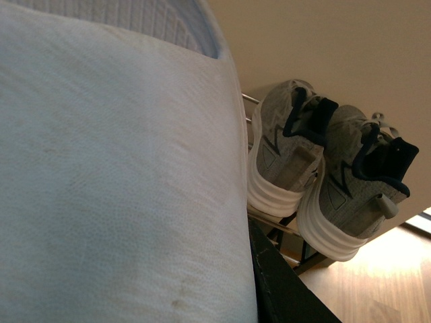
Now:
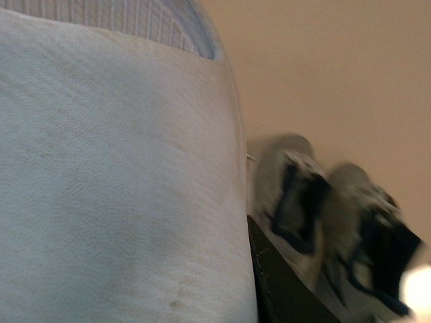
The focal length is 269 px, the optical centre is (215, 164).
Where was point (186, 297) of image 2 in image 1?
moved
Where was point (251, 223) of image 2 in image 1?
on the gripper
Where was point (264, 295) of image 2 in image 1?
on the gripper
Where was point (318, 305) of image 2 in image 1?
on the gripper
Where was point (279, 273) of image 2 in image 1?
on the gripper
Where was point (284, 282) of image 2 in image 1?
on the gripper
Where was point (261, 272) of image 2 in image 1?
on the gripper
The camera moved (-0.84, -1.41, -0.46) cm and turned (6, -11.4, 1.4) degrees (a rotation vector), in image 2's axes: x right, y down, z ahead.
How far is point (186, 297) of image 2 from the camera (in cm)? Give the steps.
Match in image 1: it moved, so can't triangulate
Depth by eye ≈ 5.9 cm
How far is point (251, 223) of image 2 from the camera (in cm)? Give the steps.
Match in image 1: it moves with the camera, so can't triangulate
Depth by eye ≈ 8.5 cm
